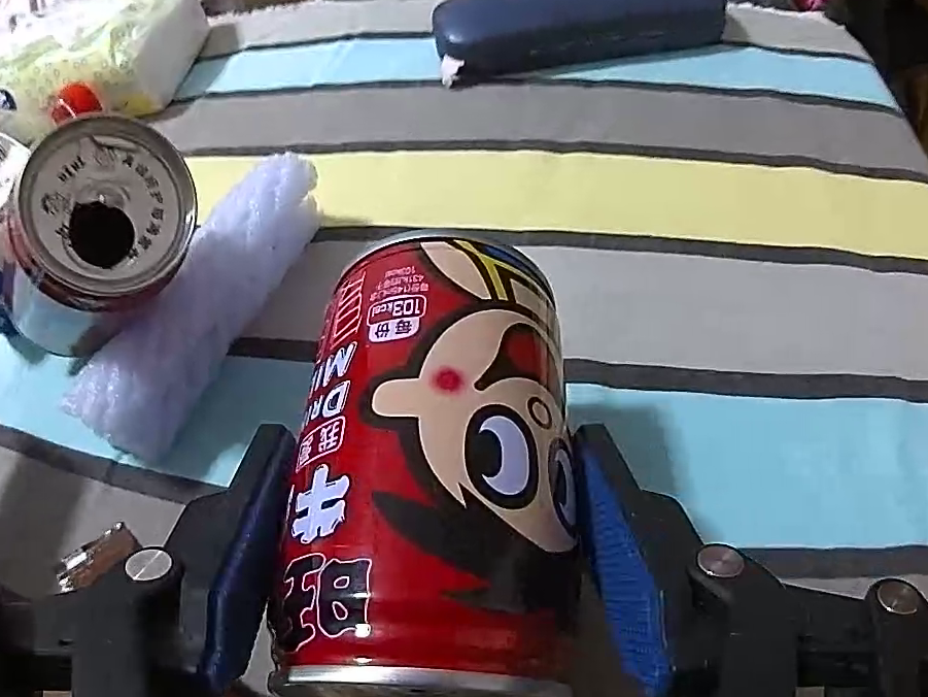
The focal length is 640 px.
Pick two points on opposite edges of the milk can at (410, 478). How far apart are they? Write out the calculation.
Actual size ~ 4.6 cm
Edge pixels: (294, 462), (579, 502)
Size in pixels = sqrt((579 - 294)**2 + (502 - 462)**2) = 288 px
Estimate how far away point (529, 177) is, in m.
0.22
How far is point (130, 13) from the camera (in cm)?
29.5
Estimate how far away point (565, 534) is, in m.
0.09
